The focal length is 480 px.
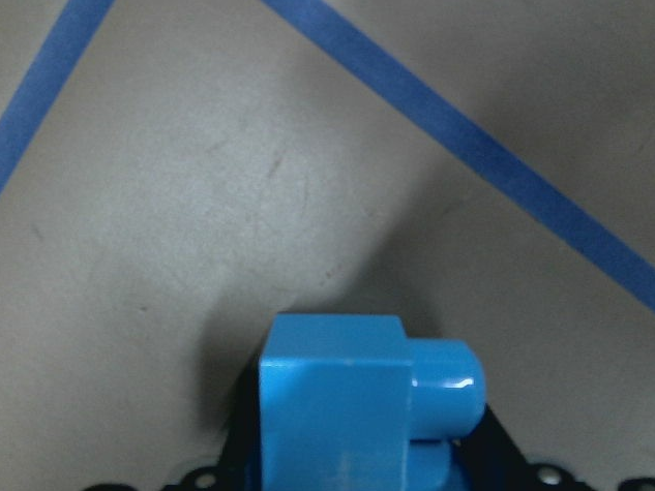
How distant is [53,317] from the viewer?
0.147 meters

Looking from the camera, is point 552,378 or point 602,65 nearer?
point 602,65

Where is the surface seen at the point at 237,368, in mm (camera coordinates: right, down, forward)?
(-28, 38, 150)

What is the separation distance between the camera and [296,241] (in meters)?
0.140

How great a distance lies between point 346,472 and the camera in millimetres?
120

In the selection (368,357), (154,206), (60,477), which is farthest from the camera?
(60,477)

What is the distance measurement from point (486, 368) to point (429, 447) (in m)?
0.032

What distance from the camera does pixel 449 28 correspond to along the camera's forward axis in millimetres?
127

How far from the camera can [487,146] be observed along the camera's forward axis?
13.4 centimetres

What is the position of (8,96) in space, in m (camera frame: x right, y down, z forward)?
(-0.088, -0.041, 0.132)

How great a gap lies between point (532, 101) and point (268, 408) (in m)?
0.107

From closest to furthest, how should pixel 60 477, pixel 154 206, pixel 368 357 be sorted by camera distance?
pixel 368 357
pixel 154 206
pixel 60 477

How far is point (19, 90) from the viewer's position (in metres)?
0.132

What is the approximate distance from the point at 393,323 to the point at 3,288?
11.7 cm

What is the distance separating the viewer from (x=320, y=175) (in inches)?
5.35

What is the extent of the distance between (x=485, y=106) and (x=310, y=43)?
50 millimetres

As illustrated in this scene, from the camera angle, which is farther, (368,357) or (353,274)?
(353,274)

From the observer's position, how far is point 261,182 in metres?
0.137

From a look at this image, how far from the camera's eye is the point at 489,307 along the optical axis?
145 mm

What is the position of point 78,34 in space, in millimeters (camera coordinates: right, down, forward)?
(-67, -57, 129)

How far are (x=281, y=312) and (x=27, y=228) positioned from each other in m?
0.078

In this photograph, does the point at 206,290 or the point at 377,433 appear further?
the point at 206,290

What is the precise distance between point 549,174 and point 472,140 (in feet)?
0.081
